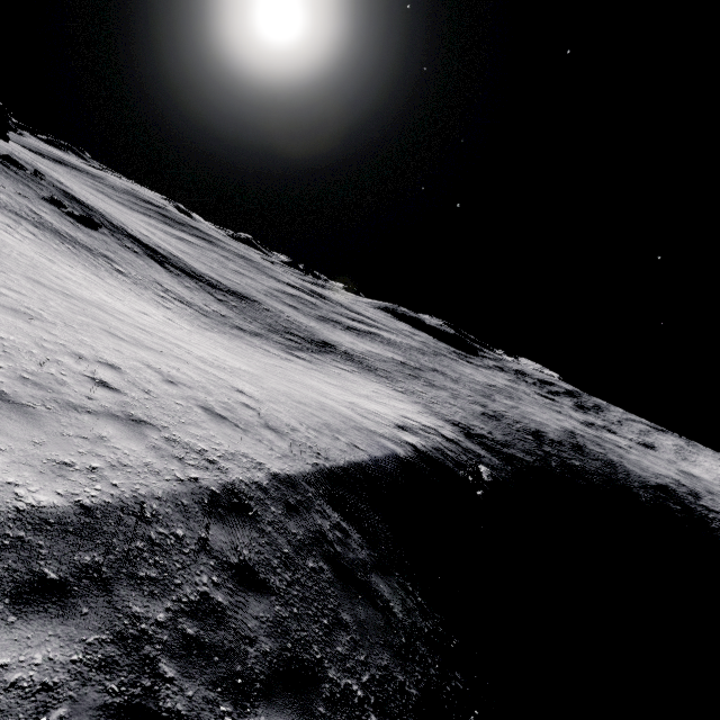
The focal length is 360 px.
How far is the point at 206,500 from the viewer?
203 inches

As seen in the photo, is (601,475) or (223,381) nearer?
(223,381)

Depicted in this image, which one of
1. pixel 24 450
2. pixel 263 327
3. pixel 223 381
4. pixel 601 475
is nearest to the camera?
pixel 24 450

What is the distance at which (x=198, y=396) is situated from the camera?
8.56 meters

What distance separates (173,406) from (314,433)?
5.19 meters

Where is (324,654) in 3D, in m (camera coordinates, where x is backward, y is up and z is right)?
(-4.97, -4.06, -0.49)

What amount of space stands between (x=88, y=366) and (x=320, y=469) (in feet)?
17.6

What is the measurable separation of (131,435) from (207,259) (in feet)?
233

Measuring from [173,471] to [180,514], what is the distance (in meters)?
0.75

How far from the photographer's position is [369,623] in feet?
20.7

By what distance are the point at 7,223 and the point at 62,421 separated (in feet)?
79.2

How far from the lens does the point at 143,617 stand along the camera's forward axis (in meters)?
3.43

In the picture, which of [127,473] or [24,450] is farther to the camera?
[127,473]

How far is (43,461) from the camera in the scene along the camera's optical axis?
152 inches

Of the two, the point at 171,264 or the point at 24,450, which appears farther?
the point at 171,264

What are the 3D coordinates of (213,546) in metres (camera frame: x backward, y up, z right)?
(-4.68, -2.42, -1.91)

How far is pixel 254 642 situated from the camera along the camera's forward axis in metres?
4.21

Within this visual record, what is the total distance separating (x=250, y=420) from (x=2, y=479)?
5891 millimetres

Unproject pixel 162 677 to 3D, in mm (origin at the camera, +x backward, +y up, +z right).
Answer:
(-3199, -2824, -1755)

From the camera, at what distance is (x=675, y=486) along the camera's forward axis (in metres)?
55.0

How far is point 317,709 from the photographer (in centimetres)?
429

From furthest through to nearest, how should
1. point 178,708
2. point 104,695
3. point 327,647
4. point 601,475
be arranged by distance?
1. point 601,475
2. point 327,647
3. point 178,708
4. point 104,695

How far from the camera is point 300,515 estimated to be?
22.6 feet
